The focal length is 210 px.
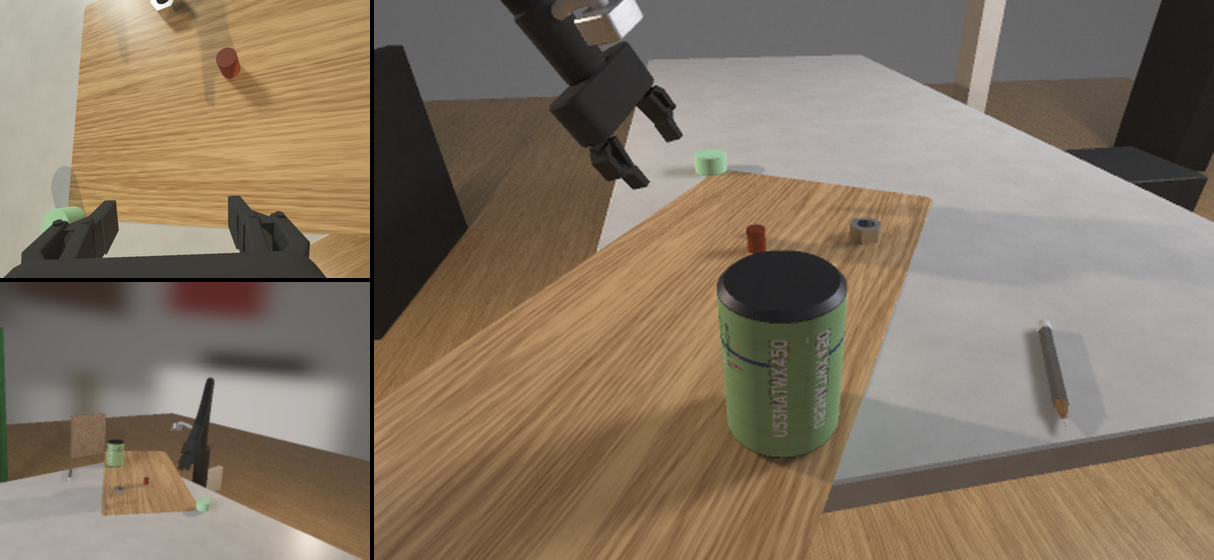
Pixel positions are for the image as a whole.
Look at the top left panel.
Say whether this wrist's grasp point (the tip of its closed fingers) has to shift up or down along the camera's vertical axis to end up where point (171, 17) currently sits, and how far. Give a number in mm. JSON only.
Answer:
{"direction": "up", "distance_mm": 201}

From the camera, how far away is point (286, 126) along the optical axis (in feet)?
0.63

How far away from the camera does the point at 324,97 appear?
0.604 ft

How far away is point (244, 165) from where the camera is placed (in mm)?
199

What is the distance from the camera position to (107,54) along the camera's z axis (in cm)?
29.4

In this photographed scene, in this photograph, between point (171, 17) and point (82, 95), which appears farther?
point (82, 95)

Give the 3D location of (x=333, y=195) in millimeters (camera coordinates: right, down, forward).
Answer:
(119, 45, 170)

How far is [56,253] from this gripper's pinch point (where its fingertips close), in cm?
6.8

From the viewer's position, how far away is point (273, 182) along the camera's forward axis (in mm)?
187

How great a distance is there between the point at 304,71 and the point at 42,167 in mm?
349

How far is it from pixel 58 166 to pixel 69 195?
4.7 cm

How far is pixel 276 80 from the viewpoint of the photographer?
20.2 cm

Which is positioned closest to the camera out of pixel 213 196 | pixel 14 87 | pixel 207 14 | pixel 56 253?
pixel 56 253

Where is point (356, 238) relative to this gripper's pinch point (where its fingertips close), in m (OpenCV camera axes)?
(0.586, 0.284, 0.567)

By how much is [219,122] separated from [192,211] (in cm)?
9.3

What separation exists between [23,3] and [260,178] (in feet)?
1.71

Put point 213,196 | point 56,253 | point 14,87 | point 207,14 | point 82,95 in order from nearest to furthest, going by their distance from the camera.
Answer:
1. point 56,253
2. point 213,196
3. point 207,14
4. point 82,95
5. point 14,87

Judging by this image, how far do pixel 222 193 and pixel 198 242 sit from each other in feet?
0.17

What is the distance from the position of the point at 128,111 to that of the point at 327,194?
0.22 metres

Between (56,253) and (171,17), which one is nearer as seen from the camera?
(56,253)

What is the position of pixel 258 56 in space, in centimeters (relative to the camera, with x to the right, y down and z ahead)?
(7.4, -8.2, 21.2)

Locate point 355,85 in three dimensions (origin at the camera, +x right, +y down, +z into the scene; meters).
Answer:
(0.143, -0.044, 0.177)

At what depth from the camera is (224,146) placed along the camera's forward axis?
209mm

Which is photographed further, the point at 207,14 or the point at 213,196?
the point at 207,14

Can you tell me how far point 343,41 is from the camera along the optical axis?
0.19 meters

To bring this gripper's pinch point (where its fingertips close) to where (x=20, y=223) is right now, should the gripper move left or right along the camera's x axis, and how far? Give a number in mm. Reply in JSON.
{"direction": "left", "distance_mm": 227}

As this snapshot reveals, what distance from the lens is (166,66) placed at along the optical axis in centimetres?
25.3
